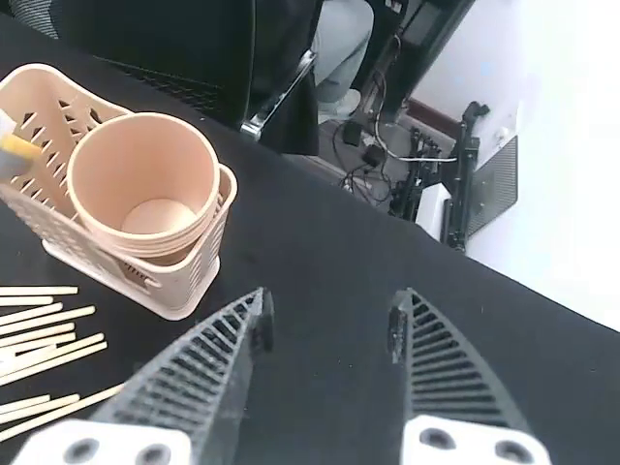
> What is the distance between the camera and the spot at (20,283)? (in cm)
approx. 35.0 centimeters
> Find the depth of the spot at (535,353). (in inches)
approx. 17.8 inches
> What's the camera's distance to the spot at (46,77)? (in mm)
approx. 280 millimeters
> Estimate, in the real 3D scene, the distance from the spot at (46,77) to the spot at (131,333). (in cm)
approx. 19.7 centimeters
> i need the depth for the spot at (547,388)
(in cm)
approx. 43.6 centimeters
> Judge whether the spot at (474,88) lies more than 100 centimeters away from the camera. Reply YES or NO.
YES
